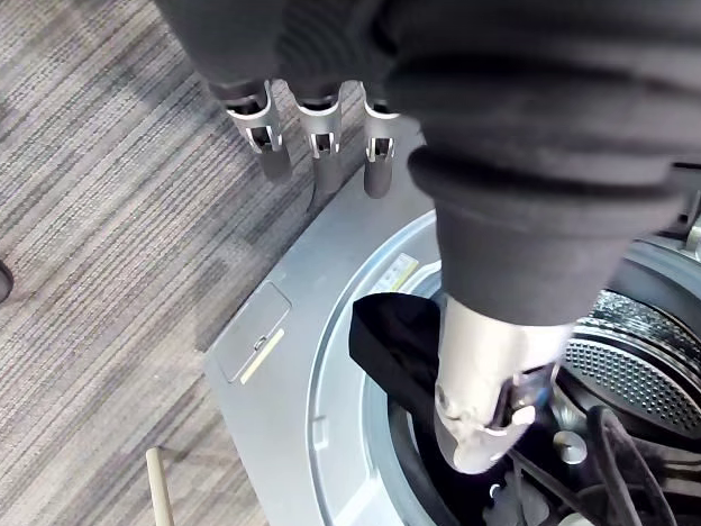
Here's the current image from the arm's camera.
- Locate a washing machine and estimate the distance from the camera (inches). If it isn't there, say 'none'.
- [321, 443], 14.0 inches
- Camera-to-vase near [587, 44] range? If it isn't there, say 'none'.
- none
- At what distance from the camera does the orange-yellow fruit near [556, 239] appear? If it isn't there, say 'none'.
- none
